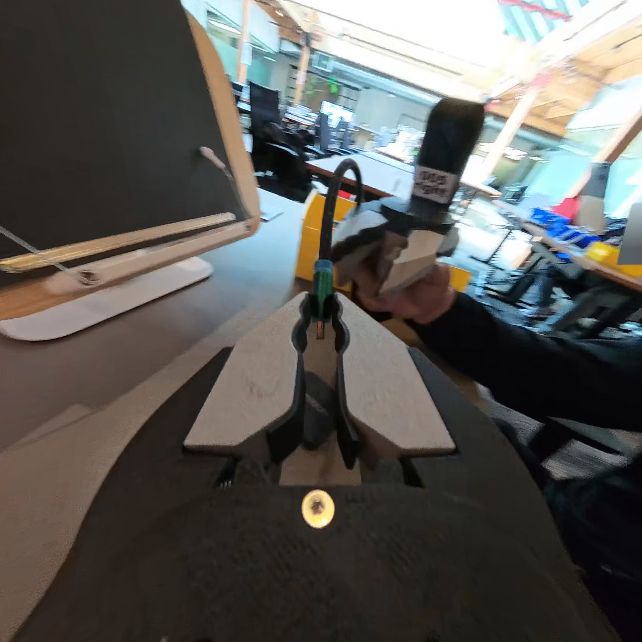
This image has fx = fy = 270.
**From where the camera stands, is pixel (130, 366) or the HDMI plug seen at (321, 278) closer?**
HDMI plug seen at (321, 278)

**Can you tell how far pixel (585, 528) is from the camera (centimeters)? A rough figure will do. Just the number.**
30

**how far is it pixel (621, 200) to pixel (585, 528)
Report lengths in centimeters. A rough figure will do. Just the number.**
606

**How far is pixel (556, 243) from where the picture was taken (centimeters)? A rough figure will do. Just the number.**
200

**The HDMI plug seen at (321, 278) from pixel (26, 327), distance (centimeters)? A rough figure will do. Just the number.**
29

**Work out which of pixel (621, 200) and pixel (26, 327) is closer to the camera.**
pixel (26, 327)

